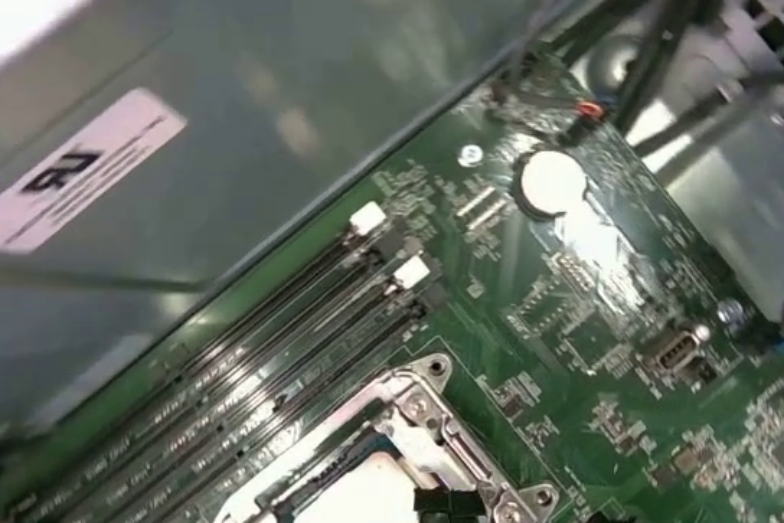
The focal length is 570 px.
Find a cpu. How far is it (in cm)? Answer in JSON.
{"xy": [350, 512], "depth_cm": 17.9}
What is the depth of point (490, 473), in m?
0.184
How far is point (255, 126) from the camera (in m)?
0.102
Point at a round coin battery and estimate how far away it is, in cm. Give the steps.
Position in the image: (545, 182)
Edges: (511, 195), (583, 171)
Size in pixels = sqrt((583 - 511)^2 + (195 - 171)^2) = 76 px
Actual size: about 2.4 cm
Distance from the camera = focal length * actual size / size in pixels = 570 * 2.4 / 76 = 18.0 cm
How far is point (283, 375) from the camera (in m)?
0.185
